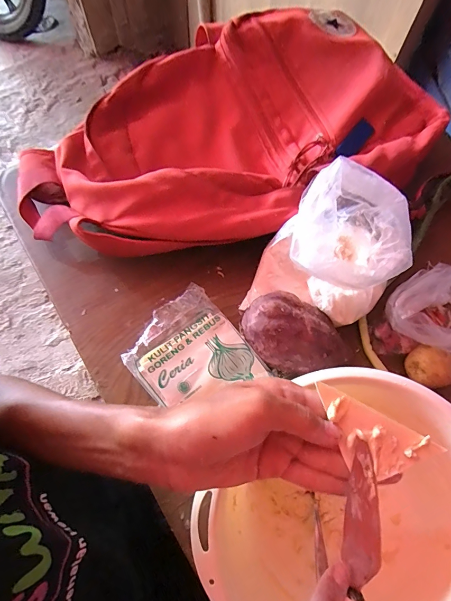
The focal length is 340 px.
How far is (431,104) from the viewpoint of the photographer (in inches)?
19.73

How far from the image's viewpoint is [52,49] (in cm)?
179.3

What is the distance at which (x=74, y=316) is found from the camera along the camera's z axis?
1.366 feet

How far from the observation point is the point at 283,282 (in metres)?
0.399

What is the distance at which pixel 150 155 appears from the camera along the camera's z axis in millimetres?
499

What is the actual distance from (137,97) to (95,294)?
0.893 ft

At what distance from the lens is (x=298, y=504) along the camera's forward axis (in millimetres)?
315

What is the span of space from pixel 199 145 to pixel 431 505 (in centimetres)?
51.8

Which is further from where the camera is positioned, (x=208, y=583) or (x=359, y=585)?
(x=208, y=583)

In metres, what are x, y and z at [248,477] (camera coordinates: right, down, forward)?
(0.016, 0.121, 0.218)

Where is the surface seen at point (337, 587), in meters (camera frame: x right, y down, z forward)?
(0.066, 0.170, 0.179)

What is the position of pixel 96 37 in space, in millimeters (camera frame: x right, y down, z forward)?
(-549, -1119, 1698)

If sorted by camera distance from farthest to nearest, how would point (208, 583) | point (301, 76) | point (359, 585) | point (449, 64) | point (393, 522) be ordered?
point (449, 64) > point (301, 76) > point (393, 522) > point (208, 583) > point (359, 585)

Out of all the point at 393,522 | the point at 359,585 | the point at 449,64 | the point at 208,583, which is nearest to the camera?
the point at 359,585

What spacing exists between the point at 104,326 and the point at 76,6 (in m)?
1.752

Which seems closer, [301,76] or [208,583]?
[208,583]

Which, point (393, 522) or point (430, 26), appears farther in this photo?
point (430, 26)

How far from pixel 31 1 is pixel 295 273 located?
6.891 feet

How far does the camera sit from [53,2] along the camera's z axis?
184.4 centimetres

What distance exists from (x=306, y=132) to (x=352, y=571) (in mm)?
500

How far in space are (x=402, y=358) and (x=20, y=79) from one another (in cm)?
197.5

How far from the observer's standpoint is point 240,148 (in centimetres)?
49.4

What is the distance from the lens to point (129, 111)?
1.634 ft
